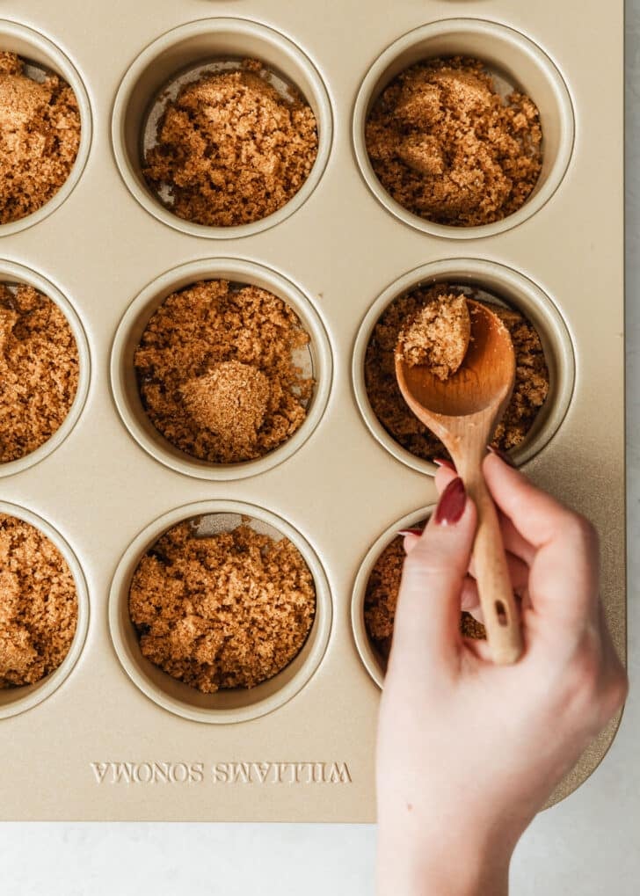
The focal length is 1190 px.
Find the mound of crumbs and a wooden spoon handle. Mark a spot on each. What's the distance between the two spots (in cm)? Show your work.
Mound of crumbs: pixel (222, 607), depth ≈ 41.2 cm
Wooden spoon handle: pixel (494, 575), depth ≈ 34.7 cm
Difference across the image ≈ 8.7 cm
Depth difference = 41.2 - 34.7 = 6.5 cm
Distance = √(difference across the image² + depth difference²) = √(8.7² + 6.5²) = 10.9 cm
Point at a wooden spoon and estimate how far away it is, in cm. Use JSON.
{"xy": [468, 447], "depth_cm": 38.3}
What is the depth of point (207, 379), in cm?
40.9
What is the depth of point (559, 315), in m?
0.401
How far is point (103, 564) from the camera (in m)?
0.404
